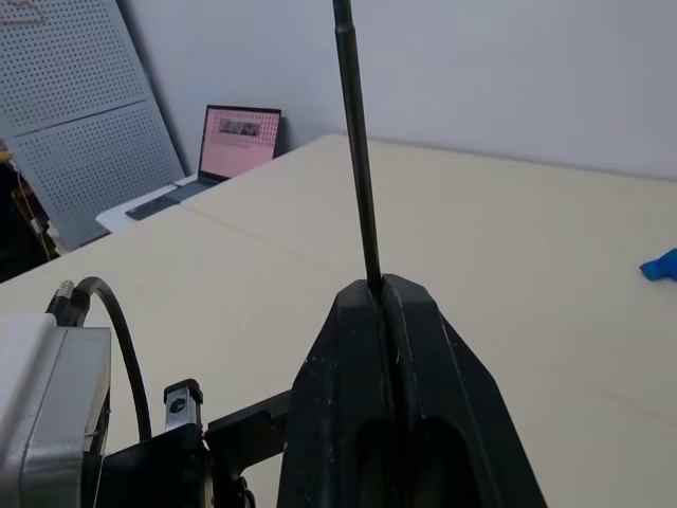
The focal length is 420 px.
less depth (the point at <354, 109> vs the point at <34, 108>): The point at <354, 109>
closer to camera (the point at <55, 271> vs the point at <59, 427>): The point at <59, 427>
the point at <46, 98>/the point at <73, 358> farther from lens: The point at <46, 98>
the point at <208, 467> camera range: 0.15 metres
